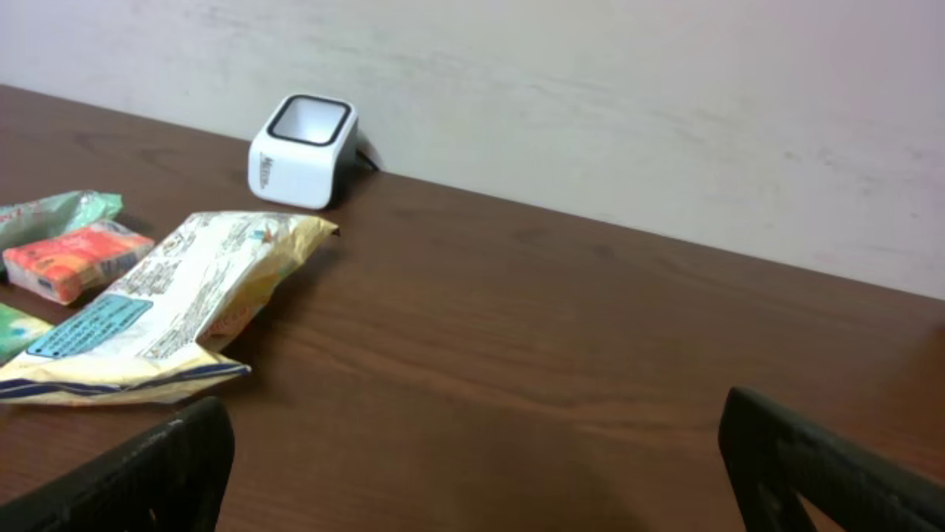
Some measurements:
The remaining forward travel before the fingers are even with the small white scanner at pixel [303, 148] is 0.41 m.
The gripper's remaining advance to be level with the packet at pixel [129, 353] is 0.13 m.
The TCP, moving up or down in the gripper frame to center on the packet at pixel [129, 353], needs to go 0.07 m down.
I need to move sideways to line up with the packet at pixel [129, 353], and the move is 0.18 m to the left.
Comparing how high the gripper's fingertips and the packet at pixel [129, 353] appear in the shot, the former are lower.
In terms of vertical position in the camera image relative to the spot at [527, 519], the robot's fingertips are further up.
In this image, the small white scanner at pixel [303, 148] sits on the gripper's left.
